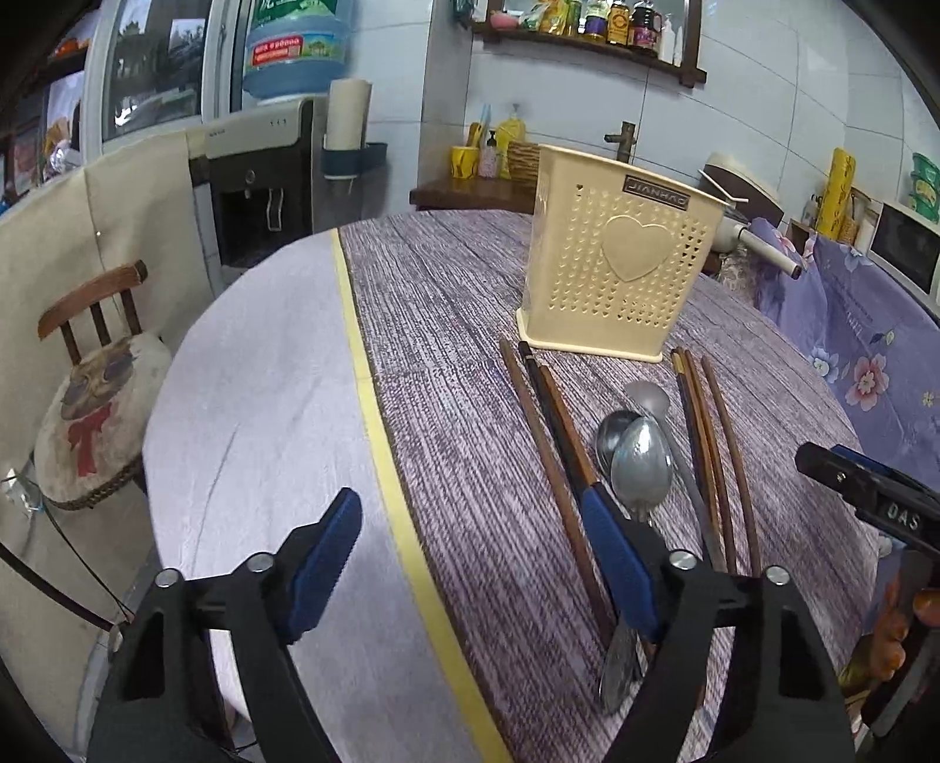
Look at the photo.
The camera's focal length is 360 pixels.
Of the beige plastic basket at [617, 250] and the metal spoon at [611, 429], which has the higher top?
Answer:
The beige plastic basket
